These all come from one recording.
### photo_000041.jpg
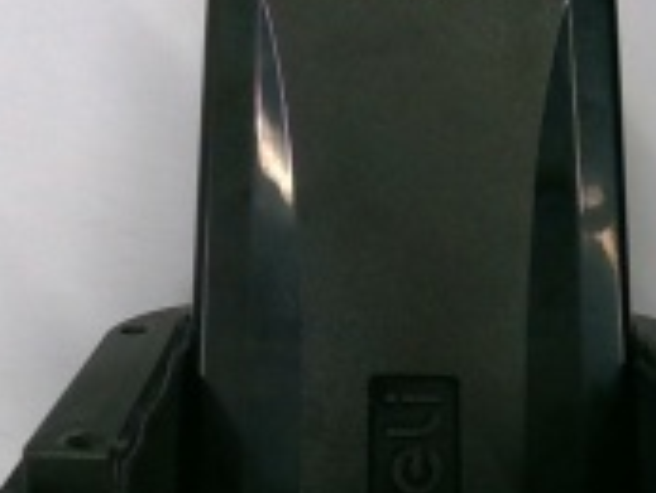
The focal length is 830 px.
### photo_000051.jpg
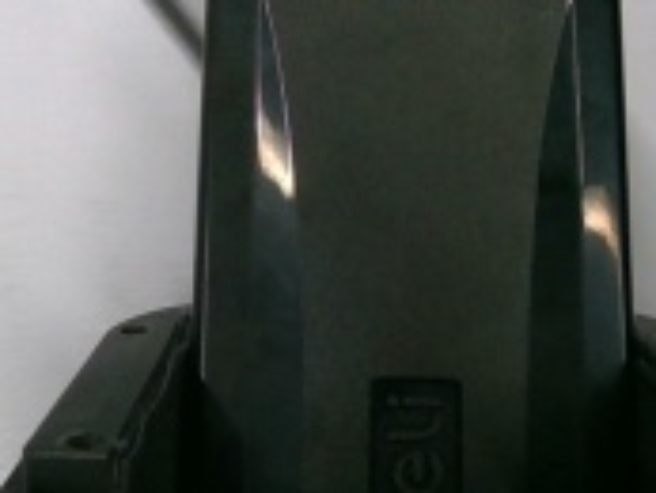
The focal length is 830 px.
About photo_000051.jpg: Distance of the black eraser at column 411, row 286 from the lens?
Roughly 7.9 cm.
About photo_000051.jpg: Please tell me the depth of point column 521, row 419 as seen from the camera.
Point column 521, row 419 sits about 7.6 cm away.
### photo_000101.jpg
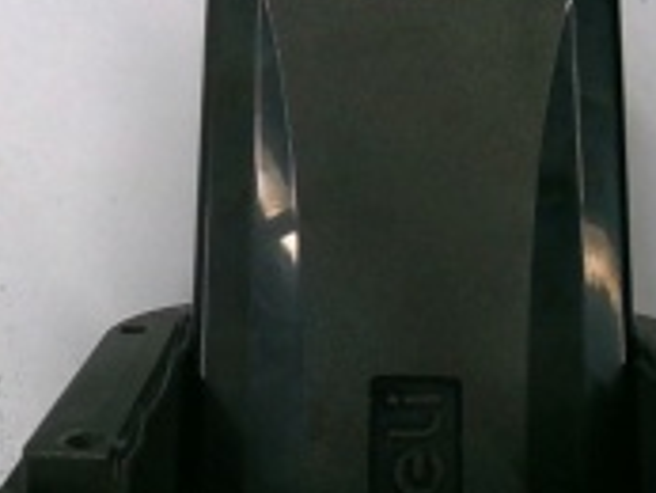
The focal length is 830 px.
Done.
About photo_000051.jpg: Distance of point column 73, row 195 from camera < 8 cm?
no
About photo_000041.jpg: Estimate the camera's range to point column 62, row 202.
I'd estimate 12.1 cm.
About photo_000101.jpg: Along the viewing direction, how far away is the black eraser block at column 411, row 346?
Approximately 7.7 cm.
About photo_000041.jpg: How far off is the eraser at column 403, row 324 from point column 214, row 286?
Somewhere around 1.9 cm.
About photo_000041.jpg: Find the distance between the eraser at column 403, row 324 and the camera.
Roughly 7.8 cm from the viewpoint.
